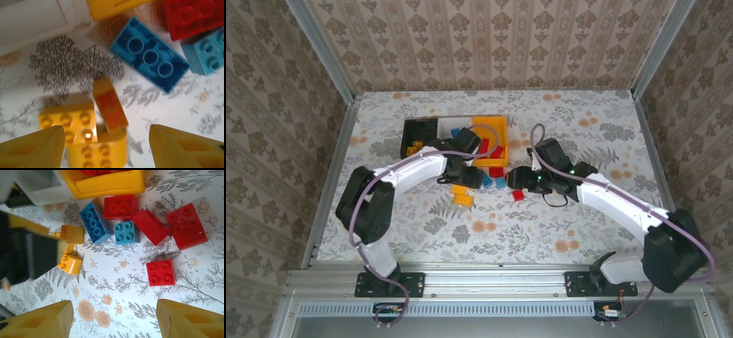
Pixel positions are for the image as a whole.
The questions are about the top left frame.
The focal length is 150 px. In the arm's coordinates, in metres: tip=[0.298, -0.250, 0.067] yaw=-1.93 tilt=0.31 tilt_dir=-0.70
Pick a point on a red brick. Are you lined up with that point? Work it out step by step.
Red brick: pixel (195, 11)
Where the gripper would land: (105, 124)
Error right in the picture ≈ 0.074 m
Error up in the picture ≈ 0.079 m
Picture right, in the arm's axes = (cos(yaw), sin(yaw)) = (cos(-1.93), sin(-1.93)) = (-0.352, -0.936)
Picture up, in the arm's axes = (-sin(yaw), cos(yaw)) = (0.936, -0.352)
Move = error right × picture right + error up × picture up = 0.074 × (-0.352, -0.936) + 0.079 × (0.936, -0.352) = (0.048, -0.097) m
Target = tip + move = (0.298, -0.250) + (0.048, -0.097) = (0.346, -0.347) m
Length of the move = √(0.048² + (-0.097)²) = 0.108 m
Lined up (within 0.02 m)? 0.108 ≥ 0.02, so no
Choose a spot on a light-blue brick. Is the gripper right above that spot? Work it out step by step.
Light-blue brick: pixel (209, 57)
Where the gripper would land: (105, 124)
Error right in the picture ≈ 0.091 m
Error up in the picture ≈ 0.044 m
Picture right, in the arm's axes = (cos(yaw), sin(yaw)) = (cos(-1.93), sin(-1.93)) = (-0.352, -0.936)
Picture up, in the arm's axes = (-sin(yaw), cos(yaw)) = (0.936, -0.352)
Move = error right × picture right + error up × picture up = 0.091 × (-0.352, -0.936) + 0.044 × (0.936, -0.352) = (0.009, -0.101) m
Target = tip + move = (0.298, -0.250) + (0.009, -0.101) = (0.307, -0.351) m
Length of the move = √(0.009² + (-0.101)²) = 0.101 m
Lined up (within 0.02 m)? 0.101 ≥ 0.02, so no
